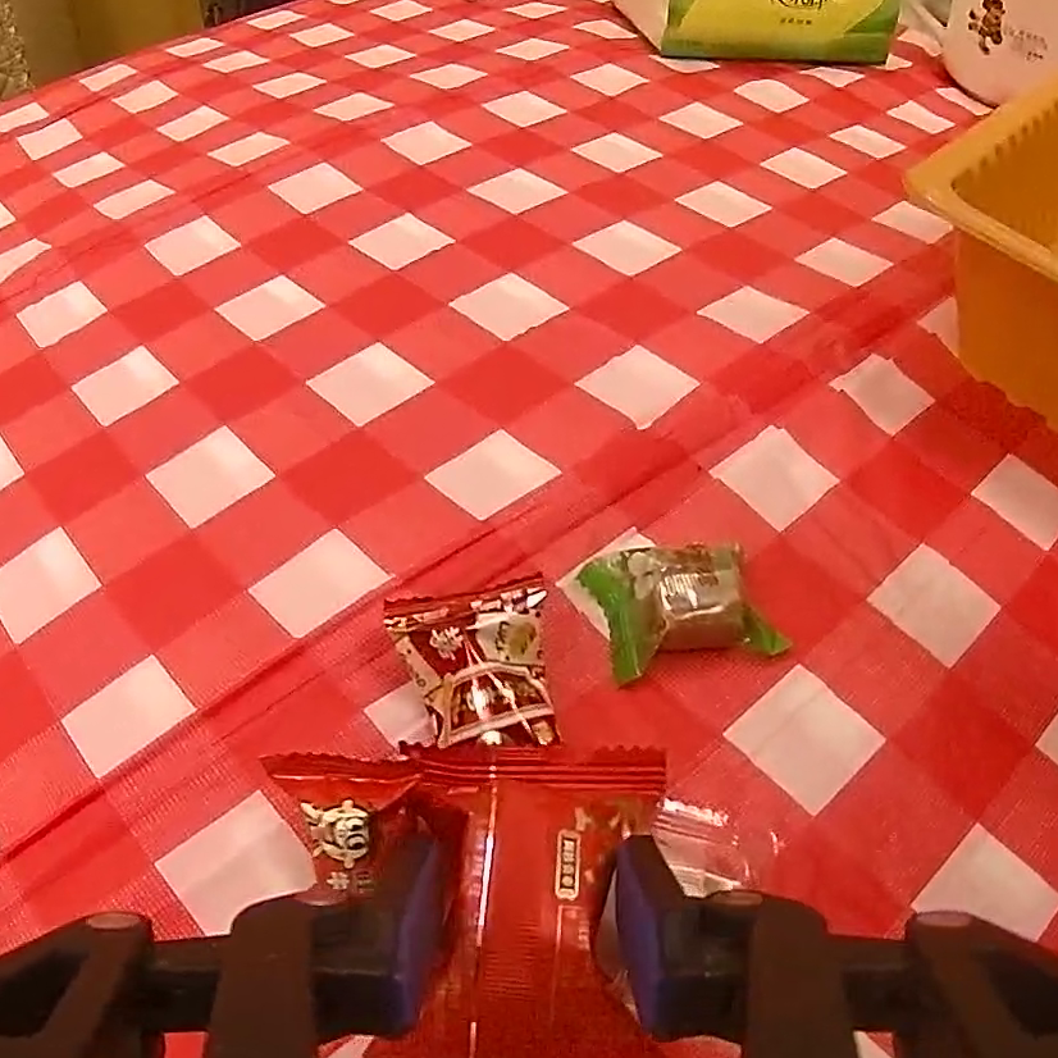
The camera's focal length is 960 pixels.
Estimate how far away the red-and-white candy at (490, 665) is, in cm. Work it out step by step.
Actual size ≈ 2.8 cm
Edges: (409, 672), (541, 662)
Apparent size = √((541 − 409)² + (672 − 662)²) = 132 px
Depth = focal length × actual size / apparent size = 960 × 2.8 / 132 = 20.4 cm
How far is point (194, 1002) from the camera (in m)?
0.089
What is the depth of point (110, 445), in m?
0.257
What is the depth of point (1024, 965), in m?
0.081
